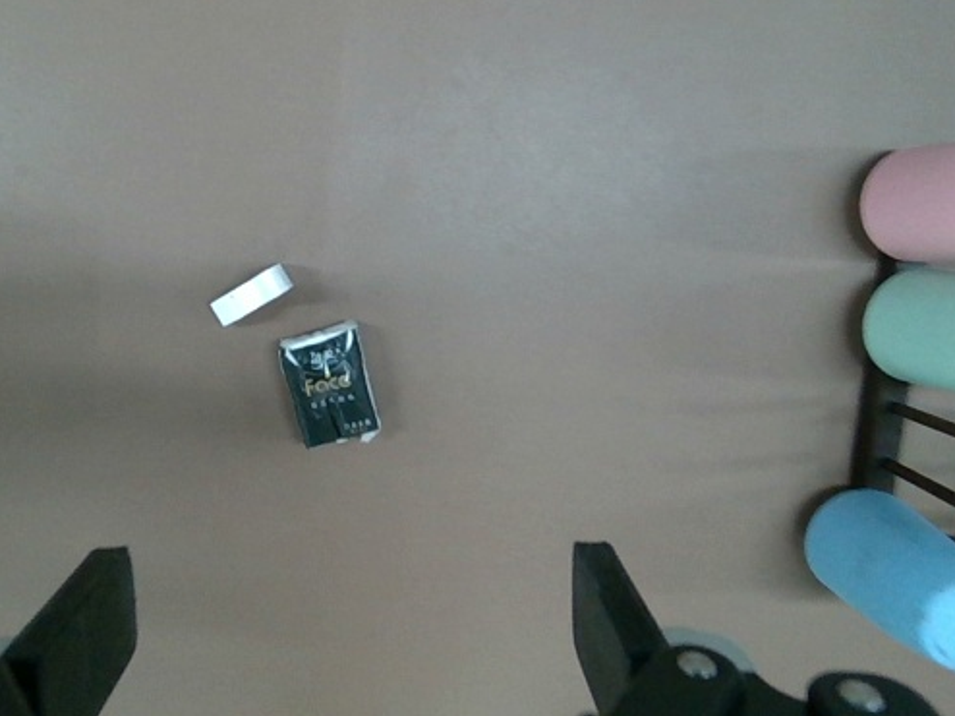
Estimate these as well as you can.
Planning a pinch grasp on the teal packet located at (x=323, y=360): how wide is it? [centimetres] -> 5.1
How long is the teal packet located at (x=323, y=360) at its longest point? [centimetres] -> 7.5
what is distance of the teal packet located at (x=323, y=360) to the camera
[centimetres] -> 49.1
